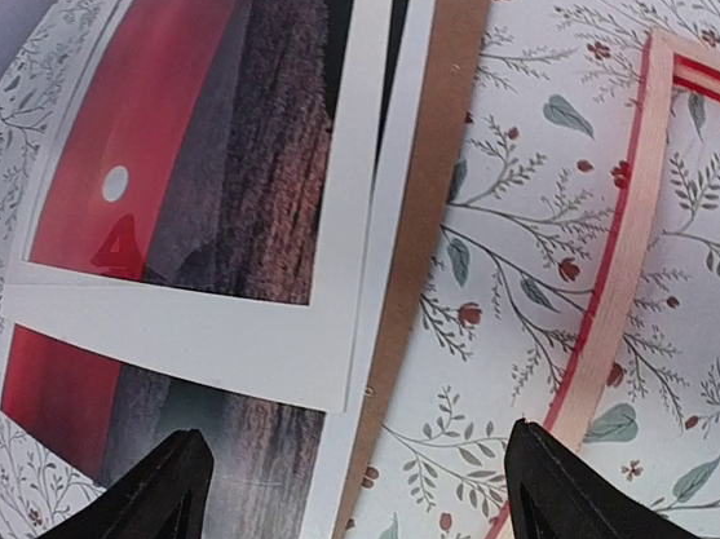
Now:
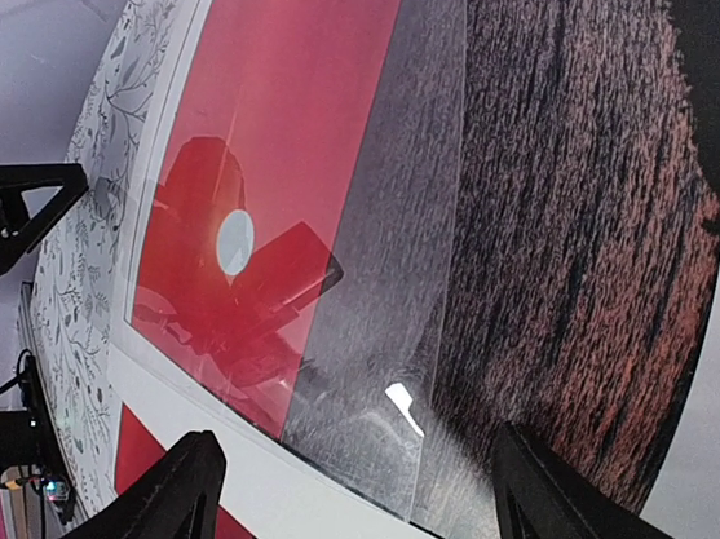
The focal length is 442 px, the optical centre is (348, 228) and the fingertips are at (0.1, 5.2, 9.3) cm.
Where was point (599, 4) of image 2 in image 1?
[295, 57]
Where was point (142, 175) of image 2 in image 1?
[44, 161]
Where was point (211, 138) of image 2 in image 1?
[101, 131]
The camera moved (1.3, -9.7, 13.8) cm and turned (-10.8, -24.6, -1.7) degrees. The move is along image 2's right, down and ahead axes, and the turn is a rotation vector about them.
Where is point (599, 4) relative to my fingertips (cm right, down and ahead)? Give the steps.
Match in image 1: (295, 57)
Lens distortion: too large to triangulate
Depth ≈ 9.4 cm
Right of the camera ≈ 6.6 cm
Down from the camera ≈ -6.0 cm
From the fingertips = (right, down, depth) − fingertips = (6.6, -6.0, 9.4) − (0.1, 5.2, 9.3) = (6.5, -11.2, 0.1) cm
Between the fingers? no
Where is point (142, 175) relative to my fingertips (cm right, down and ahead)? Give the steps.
Match in image 1: (44, 161)
Lens distortion: too large to triangulate
Depth ≈ 24.4 cm
Right of the camera ≈ -12.4 cm
Down from the camera ≈ -3.2 cm
From the fingertips = (right, down, depth) − fingertips = (-12.4, -3.2, 24.4) − (0.1, 5.2, 9.3) = (-12.5, -8.4, 15.1) cm
Between the fingers? no
